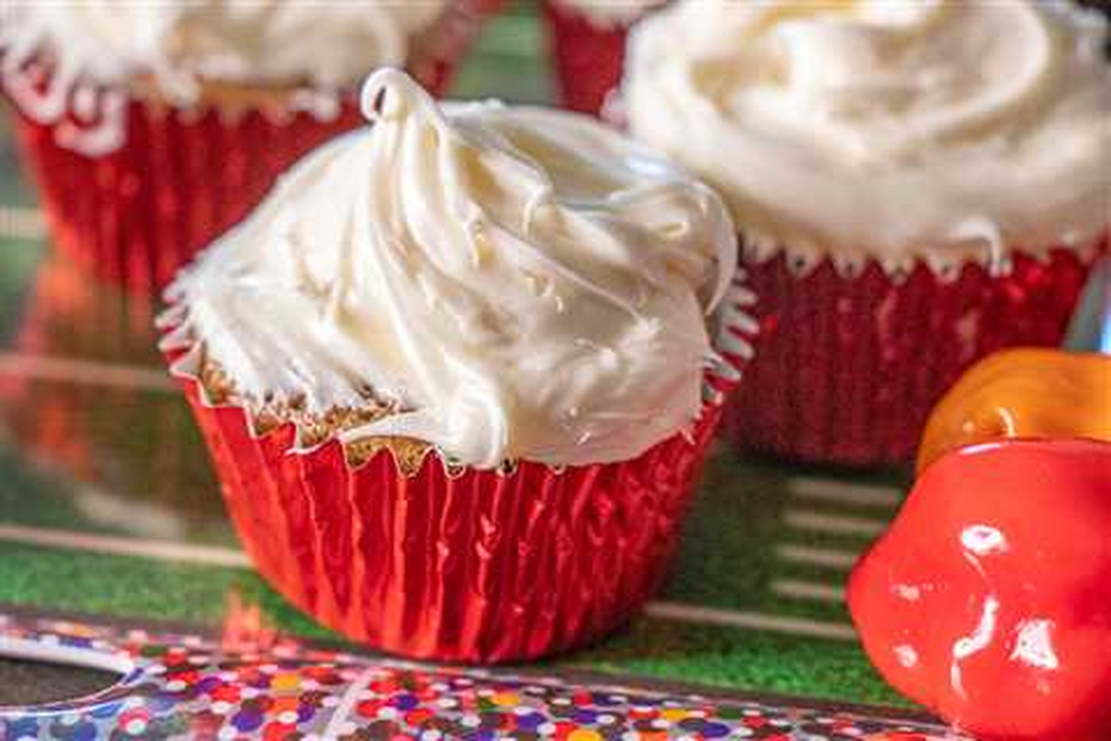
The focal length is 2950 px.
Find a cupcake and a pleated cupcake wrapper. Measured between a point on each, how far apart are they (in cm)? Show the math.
Cupcake: pixel (466, 371), depth ≈ 33.6 cm
Pleated cupcake wrapper: pixel (459, 529), depth ≈ 34.6 cm
Gap across the image ≈ 1.8 cm
Depth gap = 34.6 - 33.6 = 1.0 cm
Total distance = √(gap across the image² + depth gap²) = √(1.8² + 1.0²) = 2.1 cm
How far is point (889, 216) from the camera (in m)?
0.388
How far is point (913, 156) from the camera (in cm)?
39.0
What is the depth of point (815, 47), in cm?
39.3
